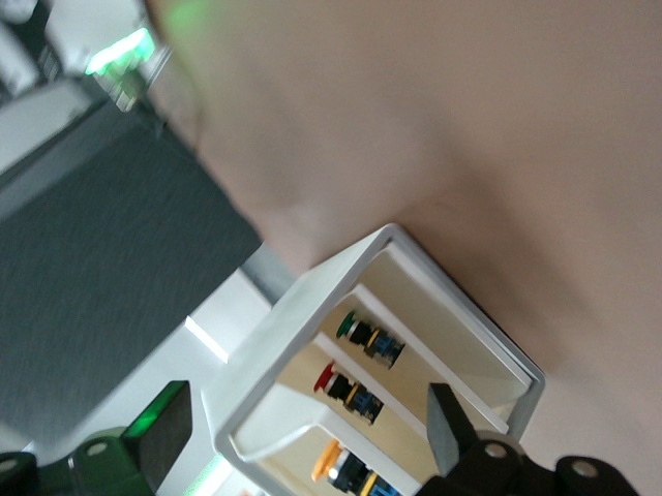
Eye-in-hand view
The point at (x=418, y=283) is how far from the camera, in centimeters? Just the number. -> 47.6
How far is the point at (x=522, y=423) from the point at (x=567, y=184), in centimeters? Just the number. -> 31.2
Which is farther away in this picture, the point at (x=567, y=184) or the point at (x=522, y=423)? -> point at (x=522, y=423)
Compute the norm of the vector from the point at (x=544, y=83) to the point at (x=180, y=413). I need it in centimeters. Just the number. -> 26.4
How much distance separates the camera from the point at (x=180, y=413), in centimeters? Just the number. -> 14.0
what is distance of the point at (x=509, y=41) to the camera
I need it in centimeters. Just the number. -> 23.9
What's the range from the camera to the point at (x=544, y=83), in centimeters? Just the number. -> 24.3
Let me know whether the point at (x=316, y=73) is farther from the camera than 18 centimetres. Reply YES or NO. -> YES
